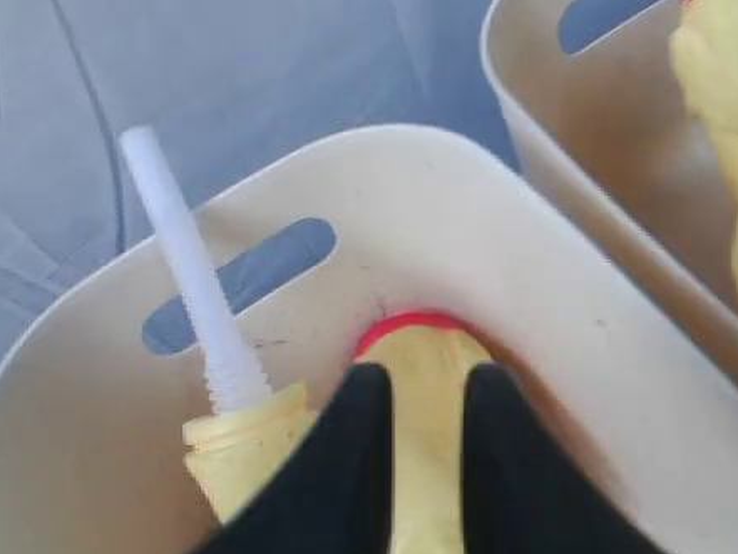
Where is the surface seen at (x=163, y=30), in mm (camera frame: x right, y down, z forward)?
(-105, -126, 422)

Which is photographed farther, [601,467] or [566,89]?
[566,89]

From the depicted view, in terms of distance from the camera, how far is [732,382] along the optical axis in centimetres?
18.9

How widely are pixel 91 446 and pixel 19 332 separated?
27.9 cm

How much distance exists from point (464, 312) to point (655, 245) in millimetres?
131

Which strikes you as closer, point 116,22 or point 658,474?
point 658,474

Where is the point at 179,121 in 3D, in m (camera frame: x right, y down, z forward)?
(-0.106, -0.087, 0.464)

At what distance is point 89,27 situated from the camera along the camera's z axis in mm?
403

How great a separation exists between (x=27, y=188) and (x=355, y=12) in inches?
8.04

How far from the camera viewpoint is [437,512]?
266 millimetres

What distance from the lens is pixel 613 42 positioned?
34.9 centimetres

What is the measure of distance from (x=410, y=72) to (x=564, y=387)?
0.930 feet

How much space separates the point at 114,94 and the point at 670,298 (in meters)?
0.320

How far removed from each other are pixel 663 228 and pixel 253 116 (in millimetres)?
242

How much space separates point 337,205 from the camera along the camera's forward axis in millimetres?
299

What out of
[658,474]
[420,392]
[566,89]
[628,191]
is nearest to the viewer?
[658,474]

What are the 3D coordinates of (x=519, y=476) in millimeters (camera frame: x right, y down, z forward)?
(16, 21, 87)

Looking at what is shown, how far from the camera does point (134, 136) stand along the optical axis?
27.3 cm

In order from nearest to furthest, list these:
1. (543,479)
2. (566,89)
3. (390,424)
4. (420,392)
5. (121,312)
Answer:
1. (543,479)
2. (390,424)
3. (121,312)
4. (420,392)
5. (566,89)

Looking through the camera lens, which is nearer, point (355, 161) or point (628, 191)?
point (355, 161)

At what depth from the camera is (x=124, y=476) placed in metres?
0.296

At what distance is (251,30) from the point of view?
447 mm

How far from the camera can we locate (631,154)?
391 millimetres
